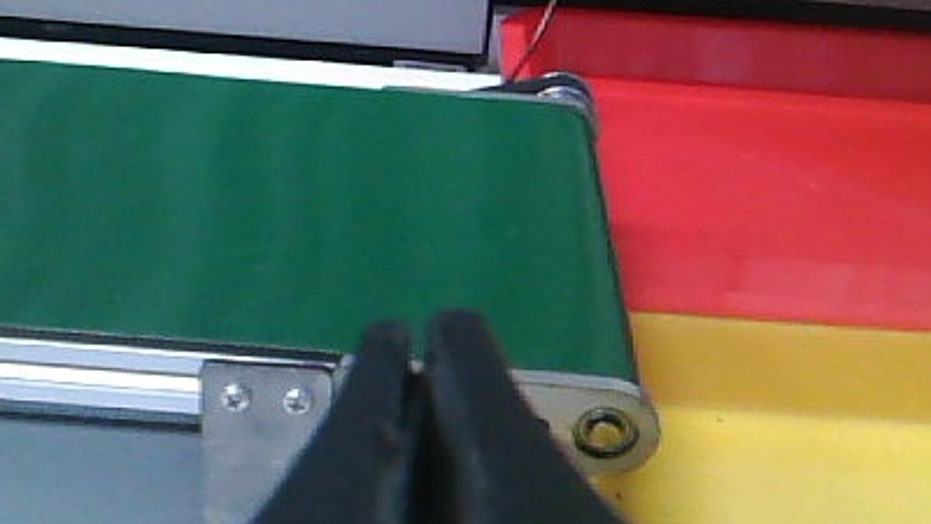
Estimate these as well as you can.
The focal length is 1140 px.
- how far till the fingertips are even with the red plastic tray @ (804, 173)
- 38.4 cm.
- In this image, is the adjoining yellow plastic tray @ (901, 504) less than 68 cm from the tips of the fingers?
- Yes.
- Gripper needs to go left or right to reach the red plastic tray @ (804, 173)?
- Right.
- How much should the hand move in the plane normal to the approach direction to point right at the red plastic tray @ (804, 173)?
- 17.4 cm right; 14.8 cm down.
